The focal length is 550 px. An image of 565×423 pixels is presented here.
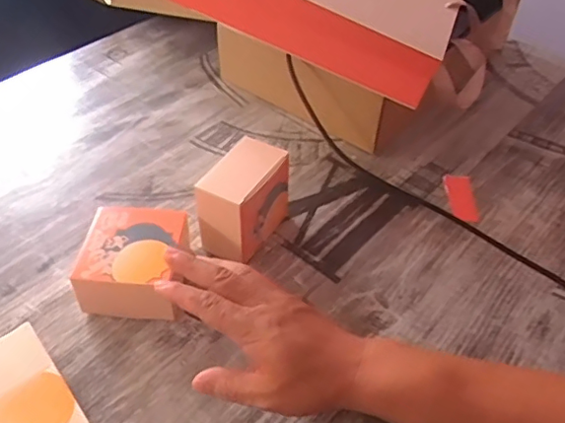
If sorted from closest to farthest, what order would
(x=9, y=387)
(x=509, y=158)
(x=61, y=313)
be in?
1. (x=9, y=387)
2. (x=61, y=313)
3. (x=509, y=158)

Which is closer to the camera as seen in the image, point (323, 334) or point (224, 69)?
point (323, 334)

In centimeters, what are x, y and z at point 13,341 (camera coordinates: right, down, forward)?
(-22.1, 10.7, 44.0)

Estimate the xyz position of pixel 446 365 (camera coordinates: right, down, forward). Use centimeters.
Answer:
(11.3, 10.7, 39.3)

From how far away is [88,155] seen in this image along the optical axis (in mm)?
647

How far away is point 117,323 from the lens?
0.484m

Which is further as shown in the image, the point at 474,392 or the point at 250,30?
the point at 250,30

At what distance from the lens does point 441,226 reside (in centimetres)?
58.1

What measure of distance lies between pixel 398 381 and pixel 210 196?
21.5cm

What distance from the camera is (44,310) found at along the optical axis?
49.1 centimetres

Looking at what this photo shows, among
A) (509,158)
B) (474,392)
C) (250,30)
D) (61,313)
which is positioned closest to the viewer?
(474,392)

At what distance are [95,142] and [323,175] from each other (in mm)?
285

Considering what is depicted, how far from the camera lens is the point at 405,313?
50.4 cm

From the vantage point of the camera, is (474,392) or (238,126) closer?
(474,392)

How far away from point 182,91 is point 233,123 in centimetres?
10.5

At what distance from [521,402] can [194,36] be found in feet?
2.199

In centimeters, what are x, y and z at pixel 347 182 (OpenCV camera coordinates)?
(7.3, -3.3, 62.4)

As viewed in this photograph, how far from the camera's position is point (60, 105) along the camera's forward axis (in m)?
0.707

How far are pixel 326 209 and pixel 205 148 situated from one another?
0.173 m

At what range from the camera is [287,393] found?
1.283ft

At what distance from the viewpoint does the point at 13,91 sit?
0.739 meters

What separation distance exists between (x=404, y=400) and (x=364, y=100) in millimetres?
344

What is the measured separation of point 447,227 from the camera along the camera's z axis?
0.578 m
